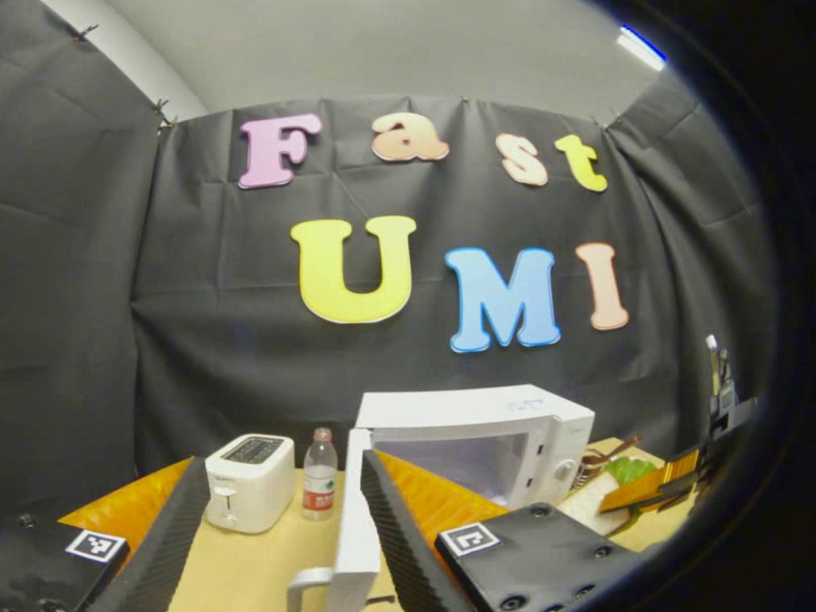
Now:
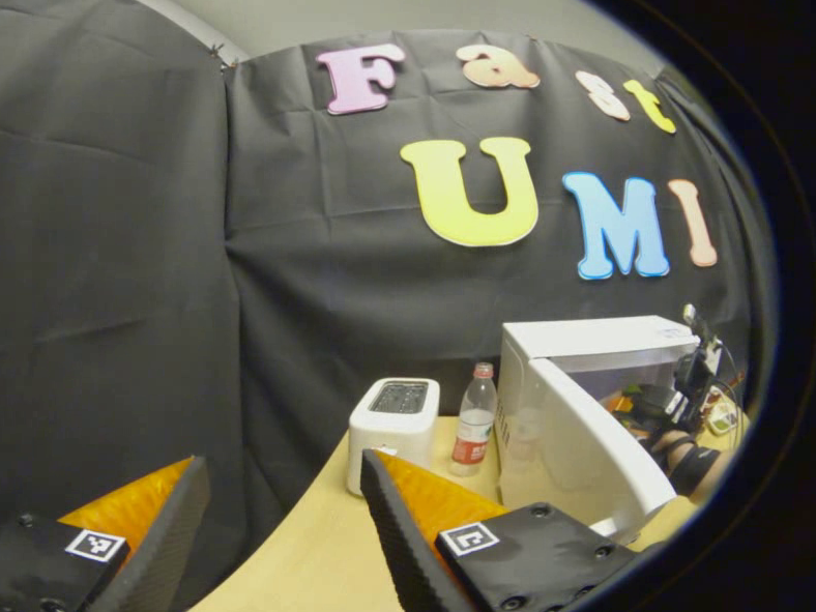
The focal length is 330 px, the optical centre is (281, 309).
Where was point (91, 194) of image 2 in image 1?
[18, 254]
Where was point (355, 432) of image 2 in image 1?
[210, 476]
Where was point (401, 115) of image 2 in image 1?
[301, 192]
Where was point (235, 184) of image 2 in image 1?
[146, 249]
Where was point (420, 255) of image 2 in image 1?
[297, 327]
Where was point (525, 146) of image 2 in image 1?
[411, 225]
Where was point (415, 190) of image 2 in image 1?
[298, 268]
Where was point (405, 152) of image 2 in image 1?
[294, 231]
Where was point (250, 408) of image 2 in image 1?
[143, 451]
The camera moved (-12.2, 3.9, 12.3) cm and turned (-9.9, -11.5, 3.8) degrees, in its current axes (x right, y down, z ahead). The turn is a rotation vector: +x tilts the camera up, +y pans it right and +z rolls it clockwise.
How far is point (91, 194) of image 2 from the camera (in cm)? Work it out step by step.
Match in image 1: (18, 254)
Lens distortion: too large to triangulate
Depth by eye ≈ 52.9 cm
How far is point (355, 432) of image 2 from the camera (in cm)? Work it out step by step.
Match in image 1: (210, 476)
Lens distortion: too large to triangulate
Depth by eye ≈ 46.0 cm
